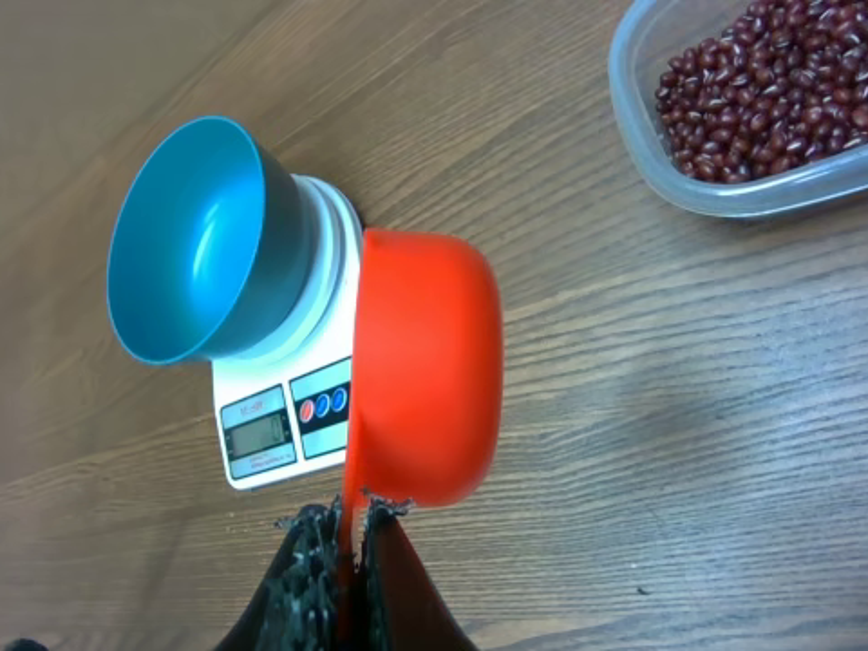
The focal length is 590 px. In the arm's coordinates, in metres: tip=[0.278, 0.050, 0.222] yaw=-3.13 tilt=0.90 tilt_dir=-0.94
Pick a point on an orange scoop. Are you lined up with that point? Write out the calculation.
Orange scoop: at (429, 342)
Where the gripper would land, going straight down: (652, 502)
Gap right in the picture ≈ 0.011 m, ignoring height (the point only appears left of the landing spot because of the viewpoint)
Gap up in the picture ≈ 0.032 m
Picture right, in the arm's axes = (cos(yaw), sin(yaw)) = (cos(-3.13), sin(-3.13)) = (-1.000, -0.012)
Picture up, in the arm's axes = (-sin(yaw), cos(yaw)) = (0.012, -1.000)
Move = gap right * picture right + gap up * picture up = 0.011 * (-1.000, -0.012) + 0.032 * (0.012, -1.000) = (-0.011, -0.032) m
Goal = tip + move = (0.278, 0.050) + (-0.011, -0.032) = (0.267, 0.018) m
Length of the move = sqrt((-0.011)^2 + (-0.032)^2) = 0.034 m
Lined up (within 0.02 m)? 0.034 >= 0.02, so no
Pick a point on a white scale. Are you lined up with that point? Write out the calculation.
White scale: at (284, 380)
Where the gripper would land, going straight down: (652, 502)
Gap right in the picture ≈ -0.223 m
Gap up in the picture ≈ 0.077 m
Picture right, in the arm's axes = (cos(yaw), sin(yaw)) = (cos(-3.13), sin(-3.13)) = (-1.000, -0.012)
Picture up, in the arm's axes = (-sin(yaw), cos(yaw)) = (0.012, -1.000)
Move = gap right * picture right + gap up * picture up = -0.223 * (-1.000, -0.012) + 0.077 * (0.012, -1.000) = (0.224, -0.074) m
Goal = tip + move = (0.278, 0.050) + (0.224, -0.074) = (0.502, -0.024) m
Length of the move = sqrt(0.224^2 + (-0.074)^2) = 0.236 m
Lined up (within 0.02 m)? 0.236 >= 0.02, so no
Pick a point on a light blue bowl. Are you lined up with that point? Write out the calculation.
Light blue bowl: at (212, 245)
Where the gripper would land, going straight down: (652, 502)
Gap right in the picture ≈ -0.287 m
Gap up in the picture ≈ 0.185 m
Picture right, in the arm's axes = (cos(yaw), sin(yaw)) = (cos(-3.13), sin(-3.13)) = (-1.000, -0.012)
Picture up, in the arm's axes = (-sin(yaw), cos(yaw)) = (0.012, -1.000)
Move = gap right * picture right + gap up * picture up = -0.287 * (-1.000, -0.012) + 0.185 * (0.012, -1.000) = (0.289, -0.182) m
Goal = tip + move = (0.278, 0.050) + (0.289, -0.182) = (0.567, -0.132) m
Length of the move = sqrt(0.289^2 + (-0.182)^2) = 0.342 m
Lined up (within 0.02 m)? 0.342 >= 0.02, so no
